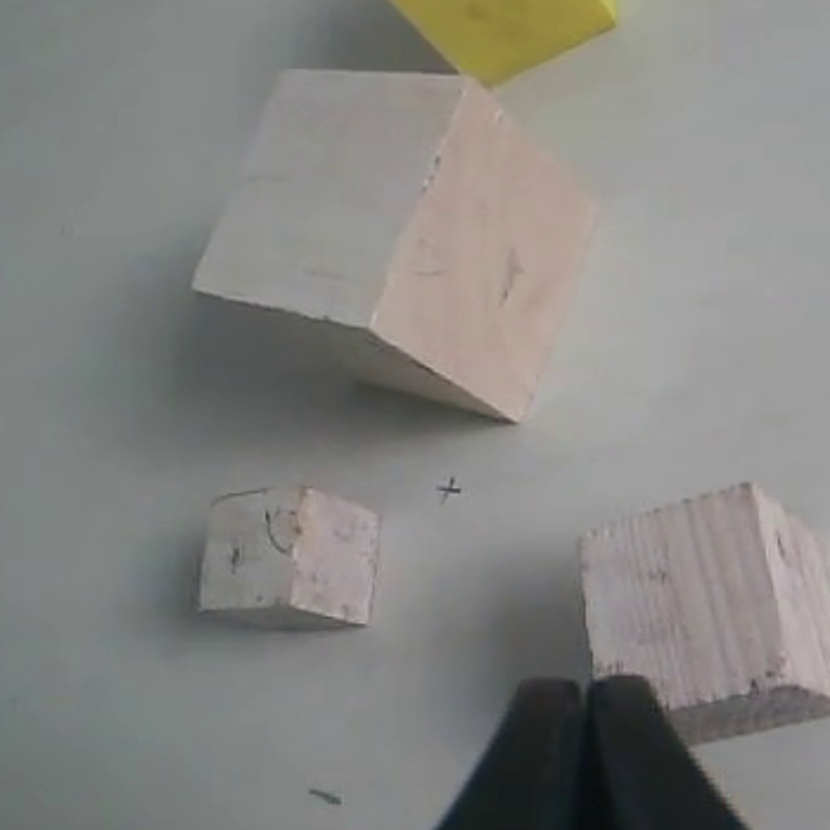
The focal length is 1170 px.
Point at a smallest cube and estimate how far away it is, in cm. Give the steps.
Pixel: (292, 551)
Opposite edges: (205, 557), (378, 557)
Size in pixels = 378 - 205 = 173 px
True size ≈ 5.6 cm
Distance = focal length · true size / size in pixels = 1170 · 5.6 / 173 = 37.9 cm
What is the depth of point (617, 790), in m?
0.093
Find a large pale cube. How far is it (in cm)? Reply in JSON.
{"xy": [707, 598], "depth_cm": 28.0}
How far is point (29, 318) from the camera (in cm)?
54.8
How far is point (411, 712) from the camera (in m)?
0.371
